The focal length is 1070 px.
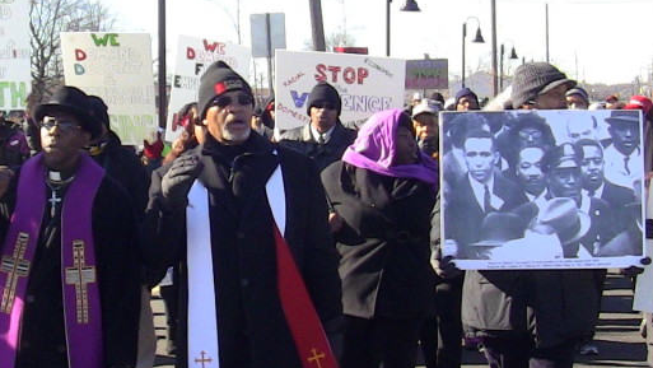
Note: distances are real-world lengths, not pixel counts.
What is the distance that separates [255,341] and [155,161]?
6.48m

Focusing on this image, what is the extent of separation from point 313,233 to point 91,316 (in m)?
0.95

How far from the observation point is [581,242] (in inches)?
190

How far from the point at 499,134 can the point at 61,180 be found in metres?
1.95

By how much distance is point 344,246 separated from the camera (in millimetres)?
5905

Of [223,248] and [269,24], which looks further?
[269,24]

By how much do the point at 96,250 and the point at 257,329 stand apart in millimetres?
716

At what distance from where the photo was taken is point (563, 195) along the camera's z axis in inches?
192

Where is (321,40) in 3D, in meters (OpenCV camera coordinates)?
(-0.08, -2.21, 16.55)

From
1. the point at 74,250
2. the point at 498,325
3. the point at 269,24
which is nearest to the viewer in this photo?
the point at 74,250

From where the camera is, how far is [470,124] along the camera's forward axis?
4856mm

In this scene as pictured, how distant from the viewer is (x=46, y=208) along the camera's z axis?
13.7ft

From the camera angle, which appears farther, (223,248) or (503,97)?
(503,97)

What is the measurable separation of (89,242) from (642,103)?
26.2 feet

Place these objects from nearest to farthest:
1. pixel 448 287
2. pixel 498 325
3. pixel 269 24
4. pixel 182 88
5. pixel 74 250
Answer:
1. pixel 74 250
2. pixel 498 325
3. pixel 448 287
4. pixel 182 88
5. pixel 269 24

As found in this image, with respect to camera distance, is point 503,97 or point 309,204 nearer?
point 309,204

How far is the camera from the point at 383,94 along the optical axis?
39.1 ft

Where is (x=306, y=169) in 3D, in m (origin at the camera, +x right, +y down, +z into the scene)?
(-0.08, -0.06, 4.39)

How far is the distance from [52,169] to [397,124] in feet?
6.69

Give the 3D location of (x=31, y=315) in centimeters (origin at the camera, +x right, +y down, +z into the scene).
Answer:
(-115, 51, 412)

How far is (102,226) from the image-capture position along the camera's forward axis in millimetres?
4226

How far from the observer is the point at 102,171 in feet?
14.1

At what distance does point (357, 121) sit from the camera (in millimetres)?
11897
